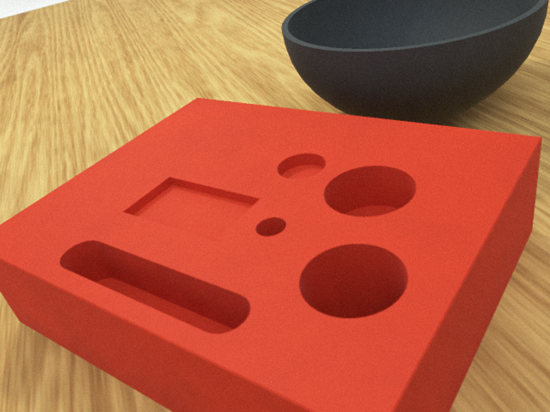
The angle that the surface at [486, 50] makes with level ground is 84°.
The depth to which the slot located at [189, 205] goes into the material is 5 mm.
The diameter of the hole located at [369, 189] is 39 mm.
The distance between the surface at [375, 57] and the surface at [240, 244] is 148 mm.
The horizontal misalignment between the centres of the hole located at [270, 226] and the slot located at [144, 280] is 54 mm.
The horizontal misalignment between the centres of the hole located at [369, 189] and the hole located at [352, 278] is 54 mm.
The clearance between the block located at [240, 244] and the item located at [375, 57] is 33 mm.
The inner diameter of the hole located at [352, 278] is 37 mm.
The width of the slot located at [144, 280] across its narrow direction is 19 mm.
